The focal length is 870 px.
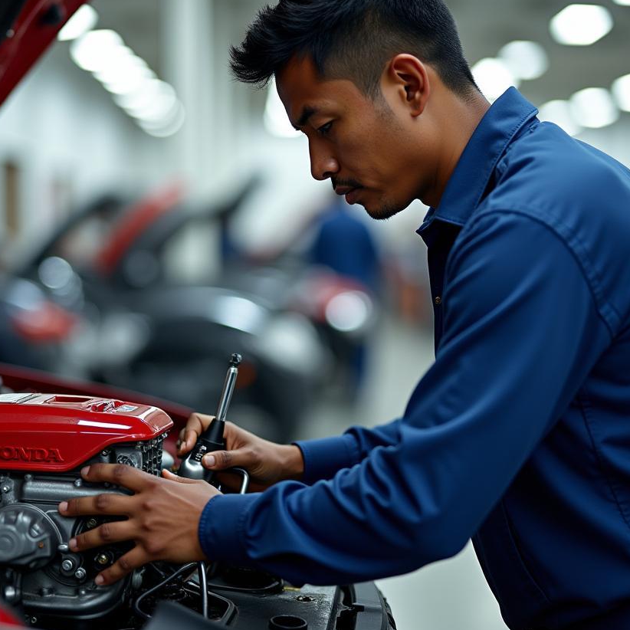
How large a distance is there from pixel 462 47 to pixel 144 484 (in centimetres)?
86

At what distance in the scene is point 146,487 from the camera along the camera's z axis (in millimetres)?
1249

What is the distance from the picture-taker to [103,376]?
554 cm

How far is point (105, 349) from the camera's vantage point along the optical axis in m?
5.45

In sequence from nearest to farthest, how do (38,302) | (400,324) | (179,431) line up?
1. (179,431)
2. (38,302)
3. (400,324)

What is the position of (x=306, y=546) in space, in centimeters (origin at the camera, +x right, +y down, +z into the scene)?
(-1, 30, 111)

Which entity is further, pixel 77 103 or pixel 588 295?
pixel 77 103

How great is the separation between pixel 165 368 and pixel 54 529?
376cm

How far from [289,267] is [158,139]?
17104mm

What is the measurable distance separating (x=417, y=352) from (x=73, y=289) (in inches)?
224

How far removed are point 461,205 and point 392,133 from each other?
15cm

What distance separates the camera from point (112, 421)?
56.2 inches

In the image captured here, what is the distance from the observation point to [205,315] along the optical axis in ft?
16.2

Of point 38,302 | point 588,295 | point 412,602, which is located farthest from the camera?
point 38,302

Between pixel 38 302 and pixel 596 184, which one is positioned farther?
pixel 38 302

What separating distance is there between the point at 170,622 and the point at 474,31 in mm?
14750

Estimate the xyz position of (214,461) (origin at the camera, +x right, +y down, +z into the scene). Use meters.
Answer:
(-0.17, 0.25, 1.48)

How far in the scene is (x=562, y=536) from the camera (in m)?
1.22

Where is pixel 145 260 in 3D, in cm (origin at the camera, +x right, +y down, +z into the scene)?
(-131, -42, 665)

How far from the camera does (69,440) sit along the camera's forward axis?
1.40 meters

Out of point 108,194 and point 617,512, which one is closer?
point 617,512

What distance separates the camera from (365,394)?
7.49 meters

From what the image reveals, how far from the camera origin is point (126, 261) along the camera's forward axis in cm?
670
